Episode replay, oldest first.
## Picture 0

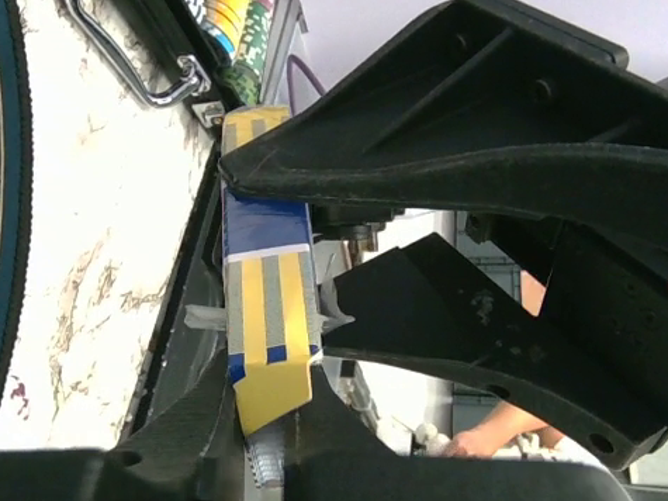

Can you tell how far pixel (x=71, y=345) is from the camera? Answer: About 295 millimetres.
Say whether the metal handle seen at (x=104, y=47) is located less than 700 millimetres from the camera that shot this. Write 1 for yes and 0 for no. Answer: 1
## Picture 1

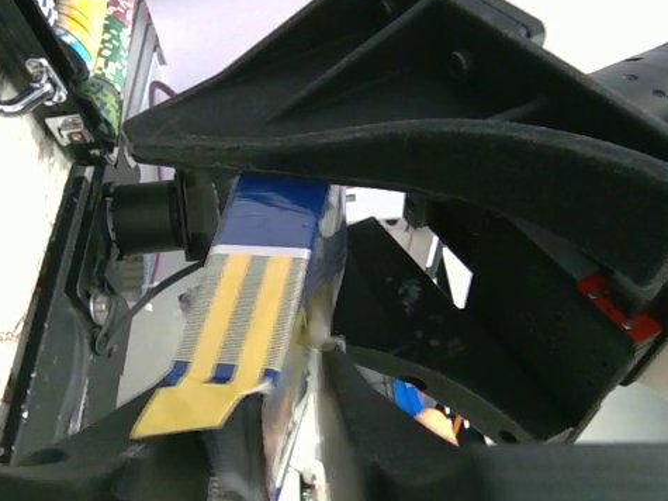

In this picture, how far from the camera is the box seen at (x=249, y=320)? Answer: About 102 millimetres.
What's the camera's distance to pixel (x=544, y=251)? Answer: About 141 millimetres.
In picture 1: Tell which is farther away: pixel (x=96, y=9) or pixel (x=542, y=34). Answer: Pixel (x=96, y=9).
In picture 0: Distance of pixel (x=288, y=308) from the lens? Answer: About 116 millimetres.
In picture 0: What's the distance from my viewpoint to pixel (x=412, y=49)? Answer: About 149 millimetres.
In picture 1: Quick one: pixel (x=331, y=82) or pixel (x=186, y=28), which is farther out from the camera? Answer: Pixel (x=186, y=28).
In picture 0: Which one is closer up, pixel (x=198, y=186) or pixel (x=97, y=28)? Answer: Pixel (x=97, y=28).
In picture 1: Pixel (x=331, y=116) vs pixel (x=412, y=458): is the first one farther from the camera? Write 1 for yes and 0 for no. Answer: 1
